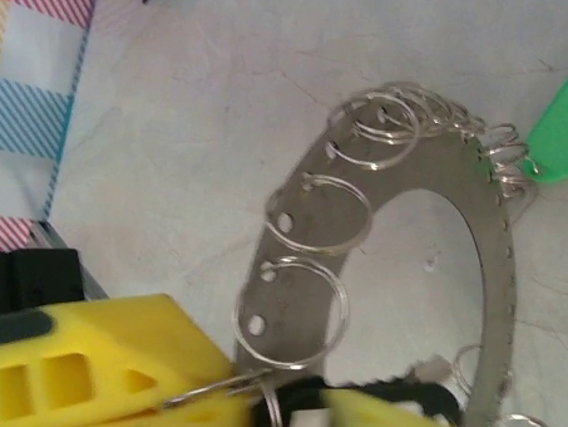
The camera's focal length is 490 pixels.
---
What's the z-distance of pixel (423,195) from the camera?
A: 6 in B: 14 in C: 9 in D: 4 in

C

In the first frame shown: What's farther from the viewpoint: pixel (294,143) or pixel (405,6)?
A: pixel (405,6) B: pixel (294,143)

B

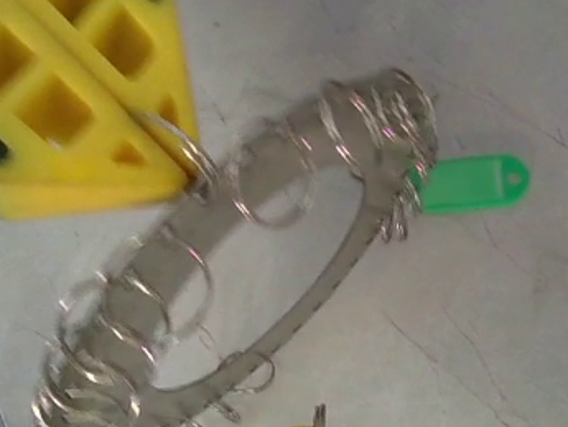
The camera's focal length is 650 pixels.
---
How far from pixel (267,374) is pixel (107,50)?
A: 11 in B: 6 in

B

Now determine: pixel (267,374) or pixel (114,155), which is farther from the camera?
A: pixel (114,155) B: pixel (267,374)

B

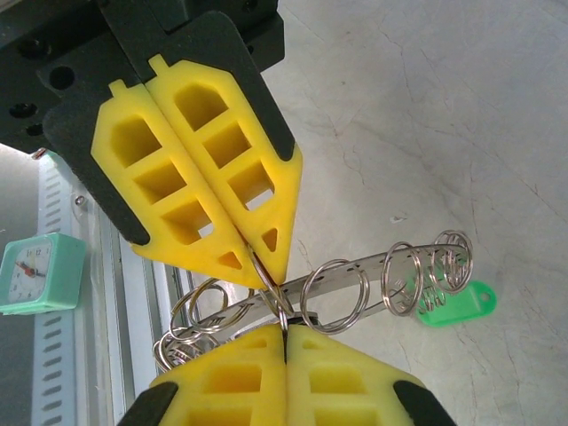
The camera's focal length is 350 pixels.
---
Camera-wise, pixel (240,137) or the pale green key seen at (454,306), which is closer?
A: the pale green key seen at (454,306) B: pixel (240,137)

B

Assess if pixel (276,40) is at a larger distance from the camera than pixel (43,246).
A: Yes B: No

B

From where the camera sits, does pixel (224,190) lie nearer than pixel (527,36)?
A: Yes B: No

A

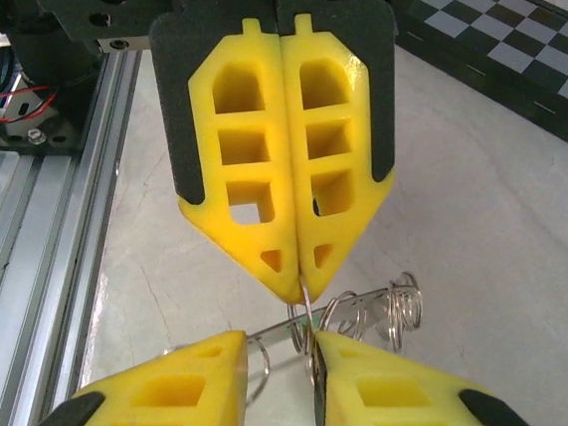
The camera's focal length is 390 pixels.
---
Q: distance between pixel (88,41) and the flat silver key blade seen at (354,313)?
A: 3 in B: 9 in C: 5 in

B

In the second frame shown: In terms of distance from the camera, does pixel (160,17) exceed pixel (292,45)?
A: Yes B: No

B

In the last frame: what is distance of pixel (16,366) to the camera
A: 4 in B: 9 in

B

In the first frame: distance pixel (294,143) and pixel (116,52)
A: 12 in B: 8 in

A

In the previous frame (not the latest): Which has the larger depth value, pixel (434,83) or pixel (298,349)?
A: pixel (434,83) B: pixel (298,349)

A

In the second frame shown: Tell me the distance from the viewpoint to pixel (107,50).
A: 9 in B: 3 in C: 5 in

C

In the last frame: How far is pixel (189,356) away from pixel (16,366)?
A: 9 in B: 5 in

A

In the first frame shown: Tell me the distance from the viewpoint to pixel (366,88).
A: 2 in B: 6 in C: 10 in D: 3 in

C

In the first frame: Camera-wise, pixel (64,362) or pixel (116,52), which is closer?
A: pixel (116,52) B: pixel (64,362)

B

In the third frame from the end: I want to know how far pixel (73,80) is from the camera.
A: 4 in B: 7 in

A

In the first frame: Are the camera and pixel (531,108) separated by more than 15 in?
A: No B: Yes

A

